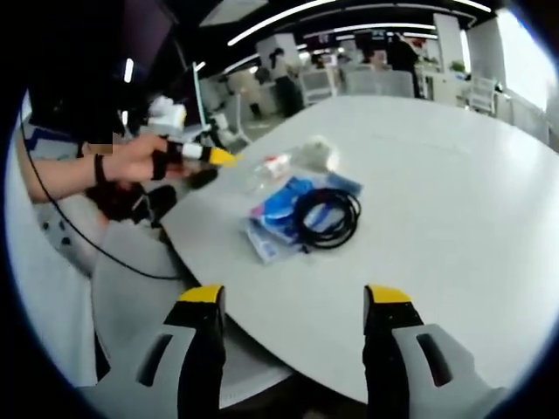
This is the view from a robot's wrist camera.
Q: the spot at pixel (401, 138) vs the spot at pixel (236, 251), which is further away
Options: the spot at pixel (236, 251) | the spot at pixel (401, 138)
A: the spot at pixel (401, 138)
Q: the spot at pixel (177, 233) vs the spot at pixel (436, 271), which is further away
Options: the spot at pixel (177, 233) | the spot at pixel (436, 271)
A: the spot at pixel (177, 233)
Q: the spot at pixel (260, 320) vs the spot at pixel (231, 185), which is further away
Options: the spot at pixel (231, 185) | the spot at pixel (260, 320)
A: the spot at pixel (231, 185)
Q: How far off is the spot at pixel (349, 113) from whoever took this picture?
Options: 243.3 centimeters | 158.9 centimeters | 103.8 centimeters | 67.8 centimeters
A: 67.8 centimeters
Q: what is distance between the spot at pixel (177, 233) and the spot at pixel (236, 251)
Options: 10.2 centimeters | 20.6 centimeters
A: 20.6 centimeters
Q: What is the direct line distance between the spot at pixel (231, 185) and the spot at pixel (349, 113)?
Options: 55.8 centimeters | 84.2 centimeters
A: 55.8 centimeters
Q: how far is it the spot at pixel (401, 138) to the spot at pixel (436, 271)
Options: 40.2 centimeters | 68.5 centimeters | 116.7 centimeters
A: 40.2 centimeters
